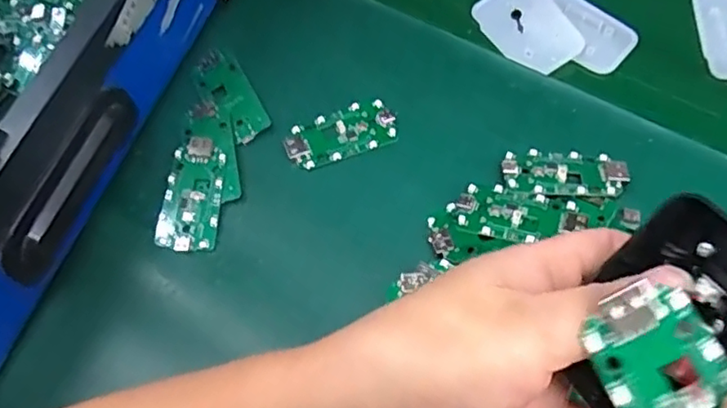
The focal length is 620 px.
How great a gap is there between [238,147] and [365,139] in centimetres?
7.2

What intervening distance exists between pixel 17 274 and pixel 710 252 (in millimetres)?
287

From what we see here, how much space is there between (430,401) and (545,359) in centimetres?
3.4

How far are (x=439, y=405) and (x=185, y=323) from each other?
7.31 inches

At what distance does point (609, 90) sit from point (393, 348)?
0.265 meters

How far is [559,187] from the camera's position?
0.325 metres

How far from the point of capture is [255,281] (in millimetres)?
323

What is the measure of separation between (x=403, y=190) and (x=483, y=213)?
47mm

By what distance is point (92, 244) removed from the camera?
0.327 metres

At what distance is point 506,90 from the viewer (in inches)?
14.51

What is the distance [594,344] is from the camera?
0.551 feet

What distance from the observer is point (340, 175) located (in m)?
0.346

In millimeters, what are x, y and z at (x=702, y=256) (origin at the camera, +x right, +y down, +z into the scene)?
(104, 16, 189)

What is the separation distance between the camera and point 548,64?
0.374 metres

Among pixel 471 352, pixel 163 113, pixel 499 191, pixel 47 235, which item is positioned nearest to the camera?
pixel 471 352

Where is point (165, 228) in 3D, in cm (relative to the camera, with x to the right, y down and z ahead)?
(-10.6, 1.3, 32.9)

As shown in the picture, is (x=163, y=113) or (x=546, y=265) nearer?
(x=546, y=265)

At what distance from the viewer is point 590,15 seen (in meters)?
0.391

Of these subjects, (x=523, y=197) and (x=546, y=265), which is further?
(x=523, y=197)

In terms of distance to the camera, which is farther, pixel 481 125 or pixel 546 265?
pixel 481 125

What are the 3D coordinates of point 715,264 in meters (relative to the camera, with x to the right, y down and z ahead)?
(0.107, 0.019, 0.188)

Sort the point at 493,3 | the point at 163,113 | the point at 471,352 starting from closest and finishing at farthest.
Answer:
the point at 471,352
the point at 163,113
the point at 493,3

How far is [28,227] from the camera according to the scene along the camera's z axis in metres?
0.283
